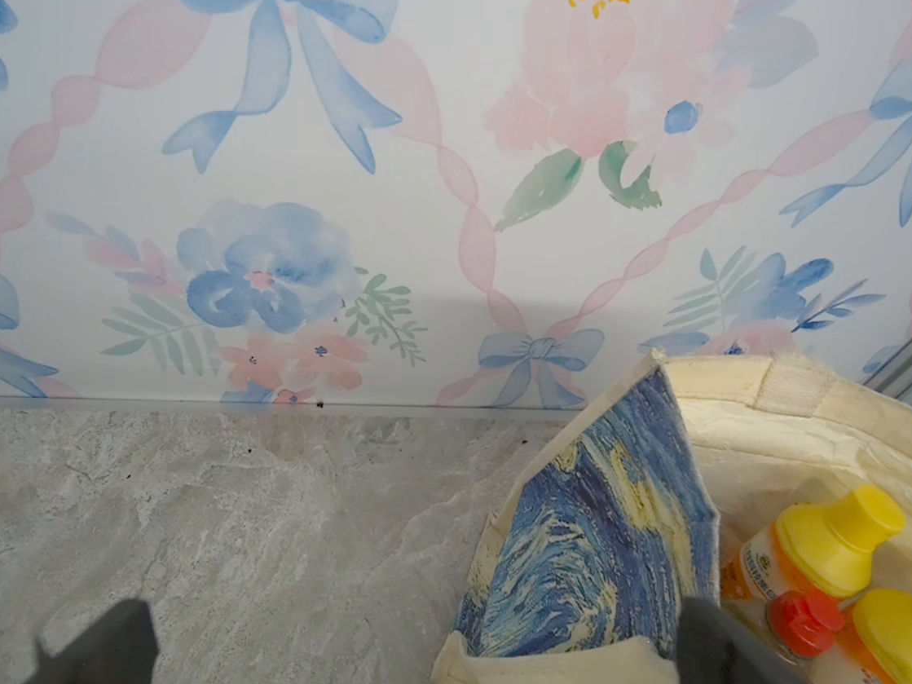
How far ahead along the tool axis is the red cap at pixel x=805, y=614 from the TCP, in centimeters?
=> About 13.7 centimeters
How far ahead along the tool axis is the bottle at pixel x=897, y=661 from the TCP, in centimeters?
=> About 12.5 centimeters
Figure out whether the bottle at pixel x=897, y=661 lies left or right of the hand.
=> Right
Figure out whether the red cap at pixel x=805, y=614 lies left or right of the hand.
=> Right
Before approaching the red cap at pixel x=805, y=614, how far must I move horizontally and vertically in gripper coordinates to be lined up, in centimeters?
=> 21.6 centimeters right, 19.0 centimeters down
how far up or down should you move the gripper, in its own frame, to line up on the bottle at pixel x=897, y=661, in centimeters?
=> 21.1 centimeters down
